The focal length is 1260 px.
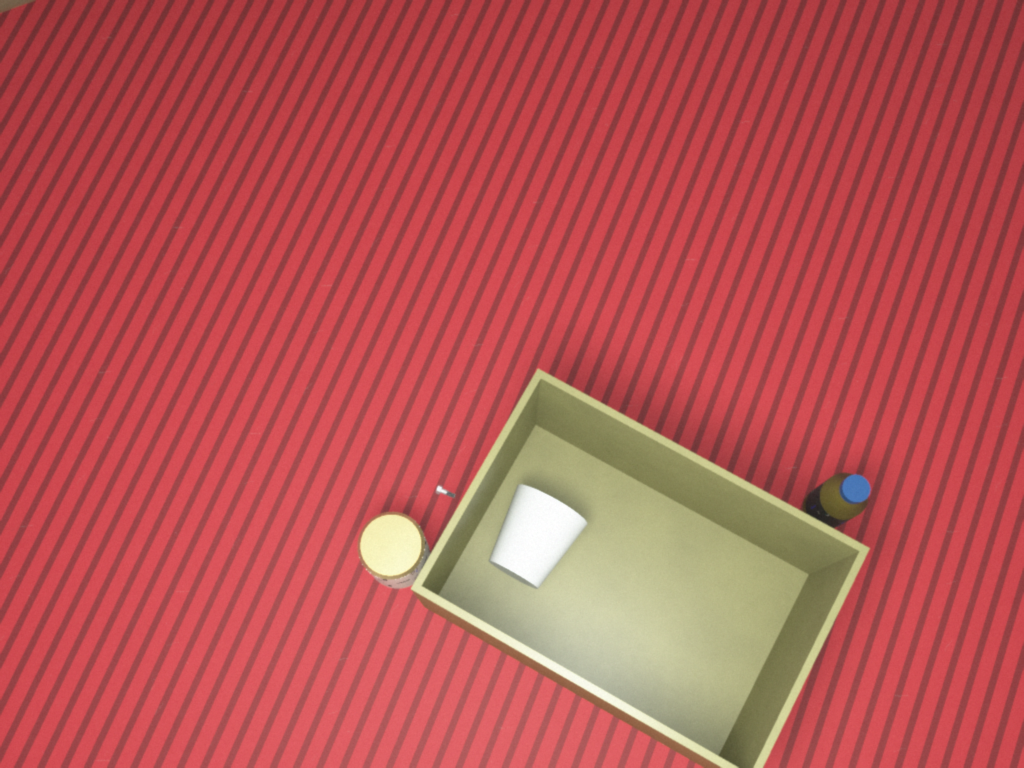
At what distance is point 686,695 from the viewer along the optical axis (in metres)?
1.432

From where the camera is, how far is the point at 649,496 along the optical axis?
4.888ft

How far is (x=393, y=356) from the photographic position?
1.535 m

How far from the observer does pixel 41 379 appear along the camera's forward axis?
152.4cm

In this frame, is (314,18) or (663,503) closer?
(663,503)

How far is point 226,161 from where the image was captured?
1.598m

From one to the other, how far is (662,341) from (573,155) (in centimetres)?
26.9

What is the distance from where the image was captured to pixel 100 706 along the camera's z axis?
56.21 inches

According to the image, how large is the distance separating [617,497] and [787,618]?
0.239m

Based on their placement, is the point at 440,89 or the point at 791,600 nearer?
the point at 791,600

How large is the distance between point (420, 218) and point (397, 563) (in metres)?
0.458

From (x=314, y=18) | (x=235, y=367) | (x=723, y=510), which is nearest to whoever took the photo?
(x=723, y=510)

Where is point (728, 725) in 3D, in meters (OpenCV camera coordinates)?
(0.245, 0.387, 1.424)

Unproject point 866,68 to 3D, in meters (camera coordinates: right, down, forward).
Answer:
(0.462, -0.411, 1.637)

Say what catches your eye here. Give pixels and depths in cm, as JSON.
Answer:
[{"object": "can", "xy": [393, 549], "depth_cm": 136.5}, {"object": "cup", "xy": [534, 536], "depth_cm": 139.2}]

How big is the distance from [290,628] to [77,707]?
253mm

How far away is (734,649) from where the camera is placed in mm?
1445

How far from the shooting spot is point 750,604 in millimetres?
1458
